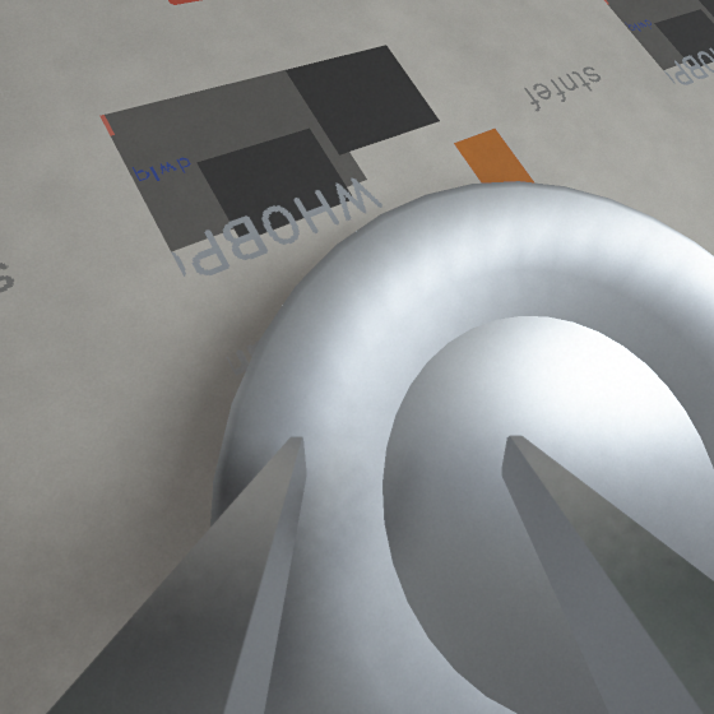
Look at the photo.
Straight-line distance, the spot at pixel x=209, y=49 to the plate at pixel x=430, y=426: 0.19 m.
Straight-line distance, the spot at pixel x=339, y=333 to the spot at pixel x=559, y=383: 0.09 m.
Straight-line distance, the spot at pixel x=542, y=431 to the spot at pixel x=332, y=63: 0.19 m.
